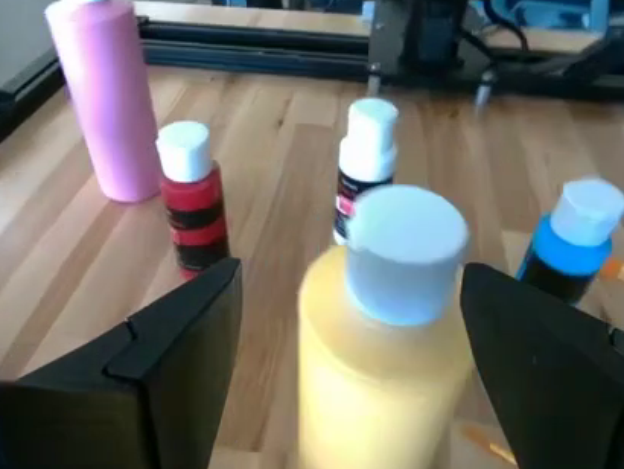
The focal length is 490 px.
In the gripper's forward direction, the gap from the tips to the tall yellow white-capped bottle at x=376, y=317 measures 0.005 m.
